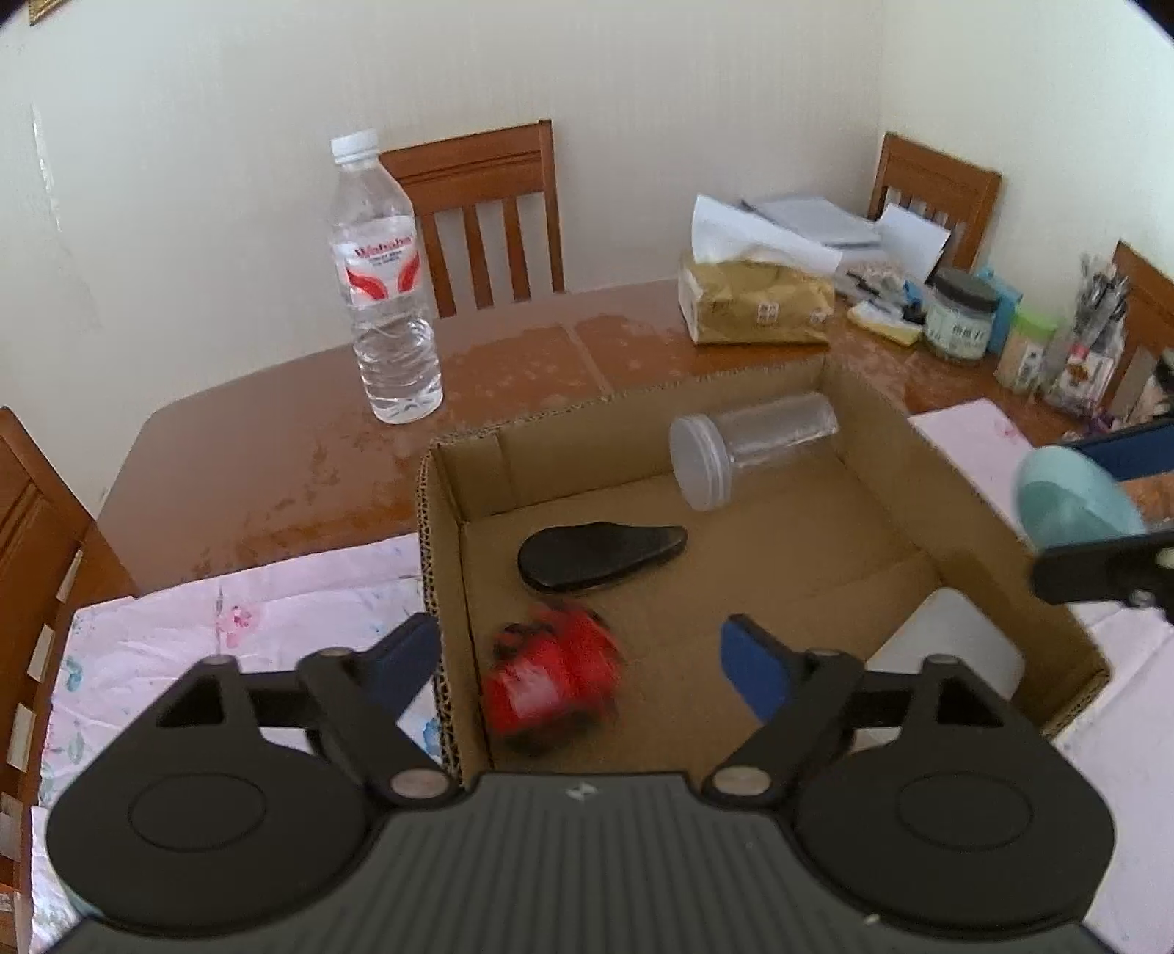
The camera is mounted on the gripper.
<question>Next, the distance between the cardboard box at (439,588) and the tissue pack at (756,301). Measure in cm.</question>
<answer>The direct distance between the cardboard box at (439,588) and the tissue pack at (756,301) works out to 35.7 centimeters.</answer>
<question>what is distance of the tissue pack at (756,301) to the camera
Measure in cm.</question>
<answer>The photo places the tissue pack at (756,301) at a depth of 42.6 centimeters.</answer>
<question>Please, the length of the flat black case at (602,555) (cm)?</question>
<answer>Based on the photo, the length of the flat black case at (602,555) is estimated at 8.6 centimeters.</answer>
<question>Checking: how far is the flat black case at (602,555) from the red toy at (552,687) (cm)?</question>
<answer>The estimated distance from the red toy at (552,687) to the flat black case at (602,555) is 8.4 centimeters.</answer>
